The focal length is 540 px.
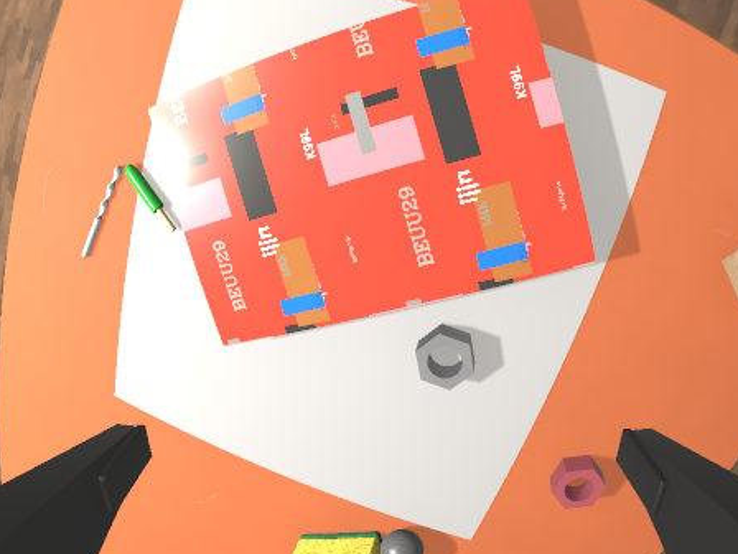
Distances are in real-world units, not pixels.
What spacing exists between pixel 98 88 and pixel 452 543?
418 mm

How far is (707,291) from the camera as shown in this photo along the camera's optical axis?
28.0cm

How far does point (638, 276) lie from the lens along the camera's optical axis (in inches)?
11.30

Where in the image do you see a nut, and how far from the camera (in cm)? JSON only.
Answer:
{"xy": [439, 370], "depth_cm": 32.0}

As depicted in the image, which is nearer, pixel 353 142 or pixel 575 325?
pixel 353 142

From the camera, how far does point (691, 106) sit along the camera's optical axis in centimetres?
25.4

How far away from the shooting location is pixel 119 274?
14.24 inches

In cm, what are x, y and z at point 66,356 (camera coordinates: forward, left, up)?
(39.7, 25.3, -6.9)

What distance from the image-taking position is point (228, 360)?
35.9cm

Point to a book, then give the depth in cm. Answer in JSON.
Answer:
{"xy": [376, 169], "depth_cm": 27.5}

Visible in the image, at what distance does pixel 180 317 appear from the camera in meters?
0.358

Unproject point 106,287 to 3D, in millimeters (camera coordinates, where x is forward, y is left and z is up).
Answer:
(368, 196, -10)

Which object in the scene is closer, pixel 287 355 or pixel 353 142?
pixel 353 142

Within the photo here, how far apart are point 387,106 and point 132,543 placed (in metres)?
0.464

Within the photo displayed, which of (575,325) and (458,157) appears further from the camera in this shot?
(575,325)

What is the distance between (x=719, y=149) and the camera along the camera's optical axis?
257 millimetres

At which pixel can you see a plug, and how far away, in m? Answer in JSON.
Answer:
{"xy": [147, 193], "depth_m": 0.329}

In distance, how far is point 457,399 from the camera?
0.331 meters

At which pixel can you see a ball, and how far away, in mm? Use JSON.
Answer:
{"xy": [402, 549], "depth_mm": 343}

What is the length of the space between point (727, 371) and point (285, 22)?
0.354 m

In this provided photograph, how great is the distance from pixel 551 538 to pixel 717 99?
318 millimetres
